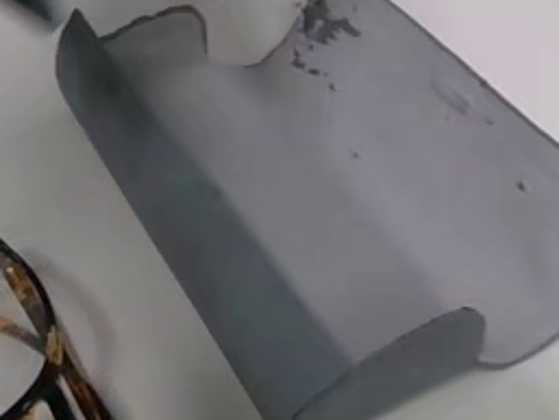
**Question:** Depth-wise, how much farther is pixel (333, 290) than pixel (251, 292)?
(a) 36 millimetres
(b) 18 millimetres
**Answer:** a

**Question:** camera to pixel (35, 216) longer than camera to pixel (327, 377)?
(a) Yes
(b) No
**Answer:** a

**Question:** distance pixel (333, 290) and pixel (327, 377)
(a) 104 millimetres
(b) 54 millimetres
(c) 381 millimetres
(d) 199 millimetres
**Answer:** b

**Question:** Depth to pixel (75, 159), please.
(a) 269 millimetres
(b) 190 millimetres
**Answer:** a

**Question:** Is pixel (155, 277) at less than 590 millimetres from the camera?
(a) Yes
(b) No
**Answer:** a

